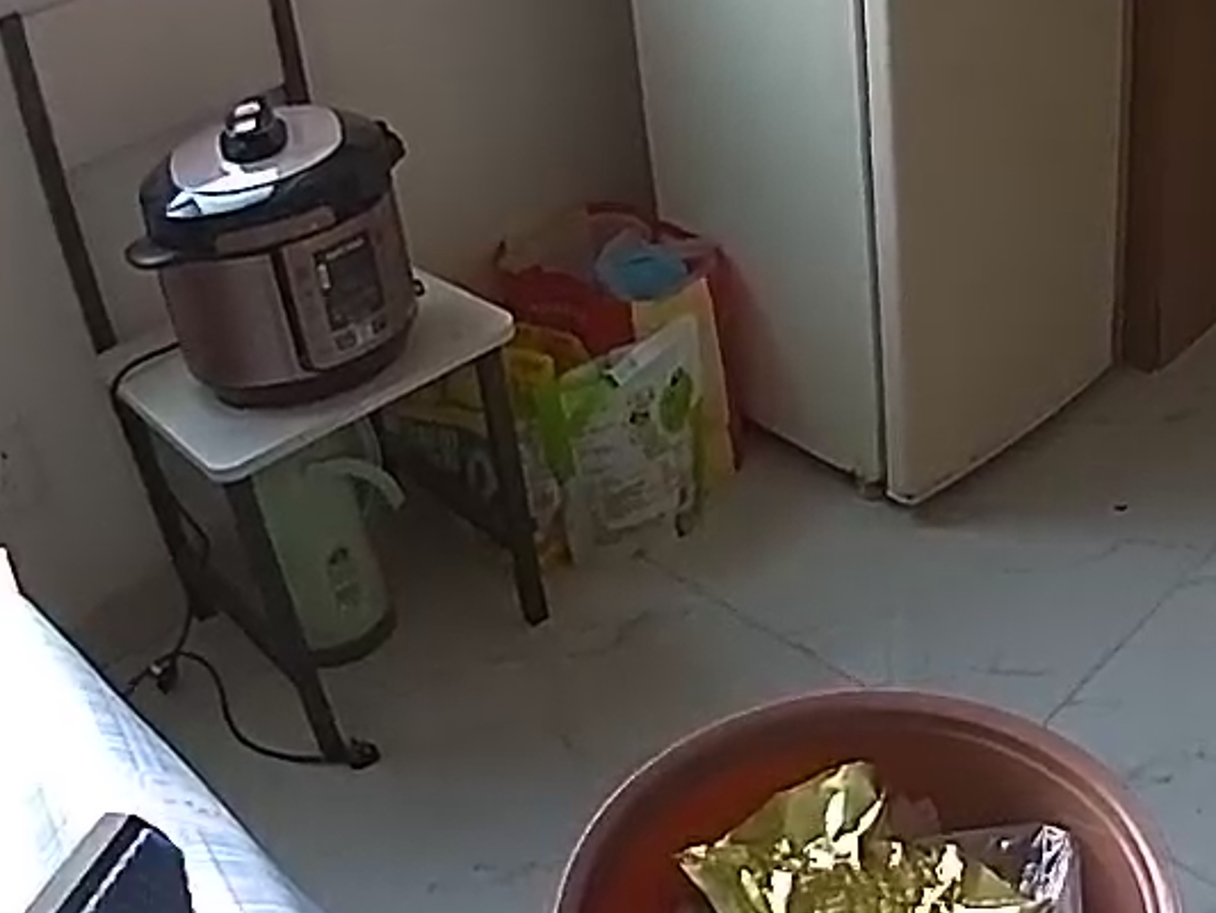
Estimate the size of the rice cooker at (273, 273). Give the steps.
Real span ≈ 33.1 cm
Edge pixels: (255, 94), (287, 408)
Span in pixels = √((287 − 255)² + (408 − 94)²) = 316 px
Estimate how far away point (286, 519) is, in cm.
158.6
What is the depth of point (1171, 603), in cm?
170.2
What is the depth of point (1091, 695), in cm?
158.4
